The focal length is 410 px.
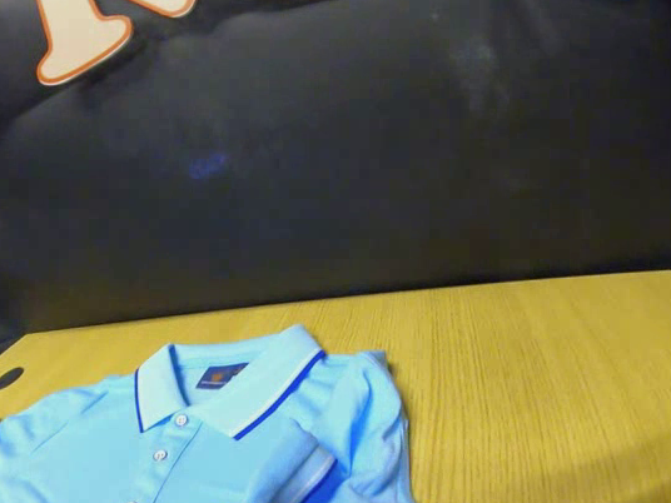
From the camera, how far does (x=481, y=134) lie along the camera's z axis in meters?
0.328

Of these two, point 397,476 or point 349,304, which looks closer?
point 397,476

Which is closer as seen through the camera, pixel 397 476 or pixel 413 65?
pixel 397 476

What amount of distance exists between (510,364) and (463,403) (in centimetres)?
5.5

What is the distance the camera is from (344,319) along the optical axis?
14.55 inches

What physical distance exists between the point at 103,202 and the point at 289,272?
21.8 centimetres

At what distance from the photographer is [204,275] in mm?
413

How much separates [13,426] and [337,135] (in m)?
0.445

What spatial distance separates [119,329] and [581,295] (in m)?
0.527

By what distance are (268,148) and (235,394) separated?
240 mm

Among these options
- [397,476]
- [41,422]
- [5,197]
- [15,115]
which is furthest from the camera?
[5,197]

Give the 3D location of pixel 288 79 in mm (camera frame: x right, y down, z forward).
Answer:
(-31, -174, 322)

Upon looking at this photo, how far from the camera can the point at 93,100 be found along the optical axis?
0.326 m

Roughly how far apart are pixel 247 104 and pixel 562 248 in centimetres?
33.2

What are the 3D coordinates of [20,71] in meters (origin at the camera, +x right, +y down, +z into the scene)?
(-0.315, -0.261, 0.299)

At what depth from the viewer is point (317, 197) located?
0.368 m

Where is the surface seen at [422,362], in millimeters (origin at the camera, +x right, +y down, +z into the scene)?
(67, 89, 283)

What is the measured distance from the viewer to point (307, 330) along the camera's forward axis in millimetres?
365

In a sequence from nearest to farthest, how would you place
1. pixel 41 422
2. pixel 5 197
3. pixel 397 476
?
pixel 397 476 → pixel 41 422 → pixel 5 197

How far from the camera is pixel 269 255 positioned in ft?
1.306

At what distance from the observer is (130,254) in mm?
404

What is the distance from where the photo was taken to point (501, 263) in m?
0.379
